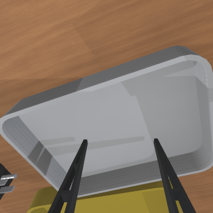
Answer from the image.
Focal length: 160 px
what depth is the tray at (120, 122) at
Answer in centimeters. No need to be exact. Leave out the unit.
=> 15
Distance of the spot at (116, 104) from the lens in centimeters? No need to be exact. Leave out the unit.
=> 14
Tell which is farther away: the spot at (83, 9) or the spot at (15, 211).
=> spot at (15, 211)
i need the depth for the spot at (39, 11)
Answer in centimeters. No need to be exact. Leave out the unit.
=> 11
Please report the distance between the lens and the spot at (61, 4). Answer in centimeters. No need to be exact. Leave out the unit.
=> 10
